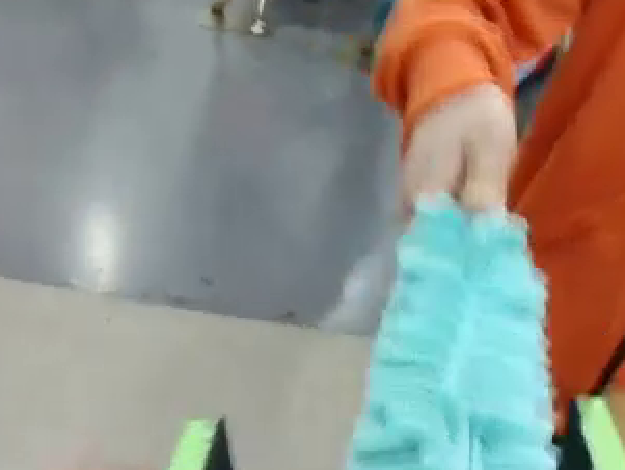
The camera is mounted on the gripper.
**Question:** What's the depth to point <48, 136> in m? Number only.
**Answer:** 2.70

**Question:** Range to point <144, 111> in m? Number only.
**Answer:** 3.01

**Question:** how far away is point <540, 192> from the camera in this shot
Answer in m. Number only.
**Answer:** 0.73

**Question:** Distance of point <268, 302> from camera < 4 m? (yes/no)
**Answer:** Yes.

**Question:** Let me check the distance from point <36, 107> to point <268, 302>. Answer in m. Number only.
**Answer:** 1.35

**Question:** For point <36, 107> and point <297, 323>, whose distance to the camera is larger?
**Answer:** point <36, 107>

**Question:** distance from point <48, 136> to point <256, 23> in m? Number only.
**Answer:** 1.61

